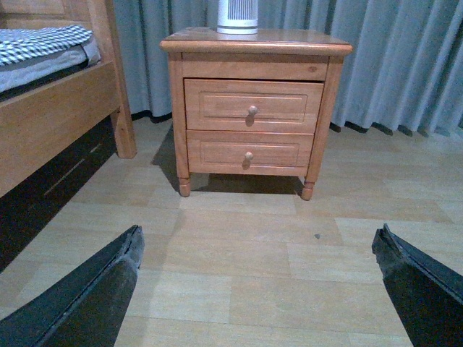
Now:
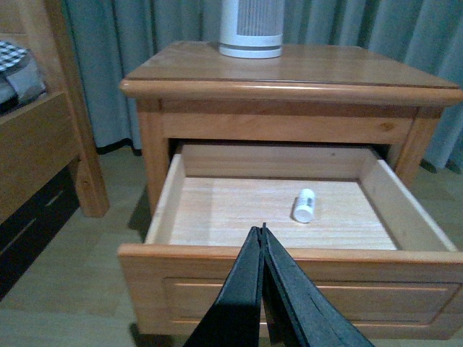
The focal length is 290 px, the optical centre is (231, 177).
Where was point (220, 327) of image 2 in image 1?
on the gripper
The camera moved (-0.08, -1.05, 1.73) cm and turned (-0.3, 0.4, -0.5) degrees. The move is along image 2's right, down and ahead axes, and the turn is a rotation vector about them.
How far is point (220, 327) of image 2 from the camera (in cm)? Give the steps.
In image 1: it moves with the camera, so can't triangulate
Estimated depth ≈ 6.0 cm
